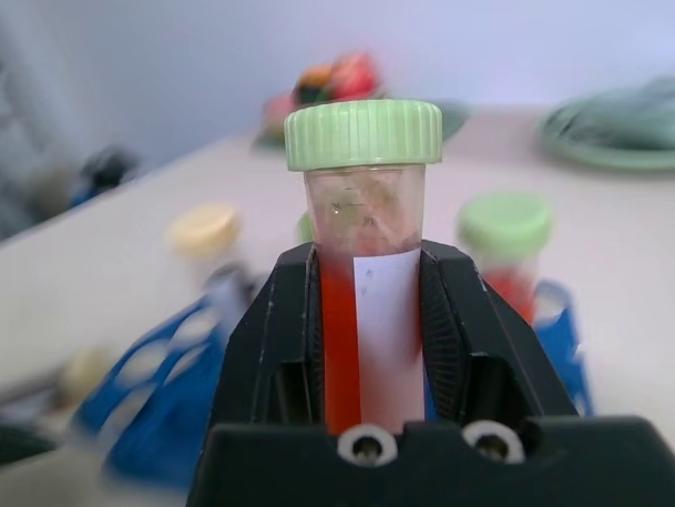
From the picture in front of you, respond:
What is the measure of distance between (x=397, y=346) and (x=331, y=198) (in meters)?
0.035

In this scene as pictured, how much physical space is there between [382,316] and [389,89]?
667mm

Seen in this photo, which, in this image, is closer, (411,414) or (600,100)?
(411,414)

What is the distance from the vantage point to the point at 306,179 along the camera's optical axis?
93 millimetres

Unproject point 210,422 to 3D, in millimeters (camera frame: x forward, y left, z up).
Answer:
(66, 20, -26)

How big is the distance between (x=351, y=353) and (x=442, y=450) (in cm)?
4.2

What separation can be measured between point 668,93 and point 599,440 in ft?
1.660

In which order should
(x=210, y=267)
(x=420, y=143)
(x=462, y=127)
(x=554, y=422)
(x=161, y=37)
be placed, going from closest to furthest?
1. (x=554, y=422)
2. (x=420, y=143)
3. (x=210, y=267)
4. (x=462, y=127)
5. (x=161, y=37)

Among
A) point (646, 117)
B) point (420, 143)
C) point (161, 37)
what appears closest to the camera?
point (420, 143)

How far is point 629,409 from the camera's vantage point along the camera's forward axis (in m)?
0.213

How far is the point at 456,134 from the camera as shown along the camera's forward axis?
557 mm

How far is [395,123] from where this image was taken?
82 mm

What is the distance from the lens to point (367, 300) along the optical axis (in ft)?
0.298

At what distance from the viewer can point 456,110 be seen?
62.6cm

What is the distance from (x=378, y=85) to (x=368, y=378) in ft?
2.133

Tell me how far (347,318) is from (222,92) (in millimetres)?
926

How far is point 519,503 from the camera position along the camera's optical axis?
0.157 ft

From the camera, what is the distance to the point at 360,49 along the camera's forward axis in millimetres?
684

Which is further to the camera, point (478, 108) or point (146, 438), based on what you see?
point (478, 108)

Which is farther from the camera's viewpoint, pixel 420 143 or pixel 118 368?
pixel 118 368

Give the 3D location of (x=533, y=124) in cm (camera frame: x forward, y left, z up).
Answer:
(53.5, -23.9, 15.7)

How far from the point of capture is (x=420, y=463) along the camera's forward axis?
0.174 ft

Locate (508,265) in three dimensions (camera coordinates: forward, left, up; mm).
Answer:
(173, -67, -5)
